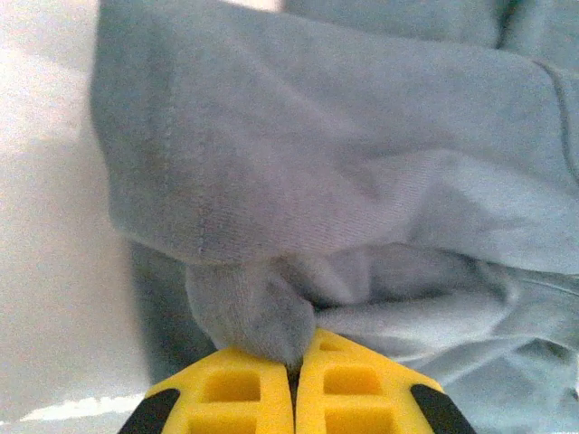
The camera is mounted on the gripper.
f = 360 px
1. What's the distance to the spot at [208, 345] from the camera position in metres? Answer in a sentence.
It's about 0.104 metres away.
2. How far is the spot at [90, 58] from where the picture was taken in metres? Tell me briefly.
Estimated at 0.094 metres.
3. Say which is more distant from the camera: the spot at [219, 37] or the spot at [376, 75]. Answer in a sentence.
It would be the spot at [376, 75].
